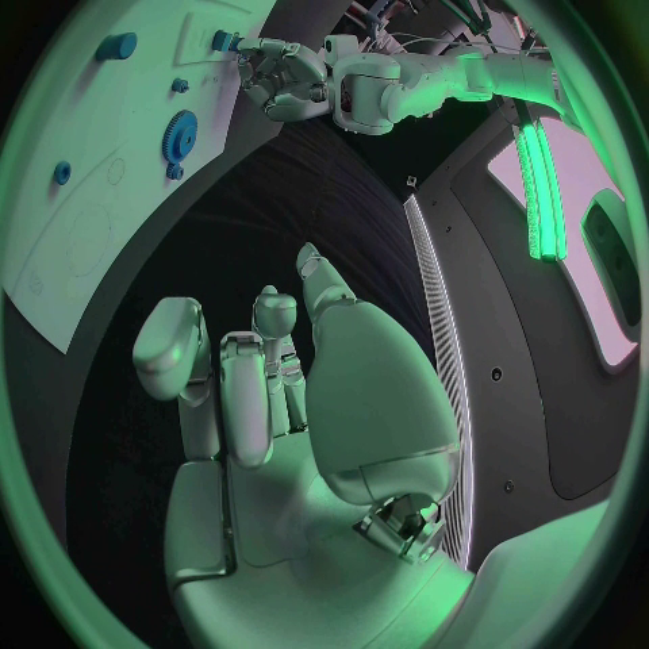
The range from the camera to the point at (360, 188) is 170cm.
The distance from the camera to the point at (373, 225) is 155cm.
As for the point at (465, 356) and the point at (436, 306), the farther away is the point at (436, 306).
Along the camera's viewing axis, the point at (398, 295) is 138cm out.
